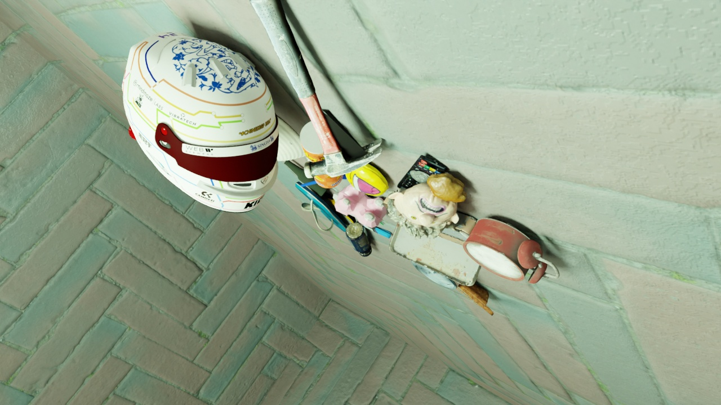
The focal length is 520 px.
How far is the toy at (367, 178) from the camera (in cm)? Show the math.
Edge pixels: (356, 169), (382, 195)
Actual size ~ 7.0 cm
Size in the image = sqrt((382 - 356)**2 + (195 - 169)**2) = 37 px
Distance from the camera = focal length * actual size / size in the image = 520 * 7.0 / 37 = 98.4 cm
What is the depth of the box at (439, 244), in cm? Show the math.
Edge pixels: (390, 218), (475, 218)
Actual size ~ 16.2 cm
Size in the image = 475 - 390 = 85 px
Distance from the camera = focal length * actual size / size in the image = 520 * 16.2 / 85 = 99.1 cm
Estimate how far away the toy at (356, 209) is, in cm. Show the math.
Edge pixels: (334, 194), (381, 220)
Actual size ~ 12.0 cm
Size in the image = sqrt((381 - 334)**2 + (220 - 194)**2) = 54 px
Distance from the camera = focal length * actual size / size in the image = 520 * 12.0 / 54 = 115.6 cm
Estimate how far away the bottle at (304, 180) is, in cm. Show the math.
Edge pixels: (287, 161), (330, 197)
Actual size ~ 14.0 cm
Size in the image = sqrt((330 - 287)**2 + (197 - 161)**2) = 56 px
Distance from the camera = focal length * actual size / size in the image = 520 * 14.0 / 56 = 130.0 cm
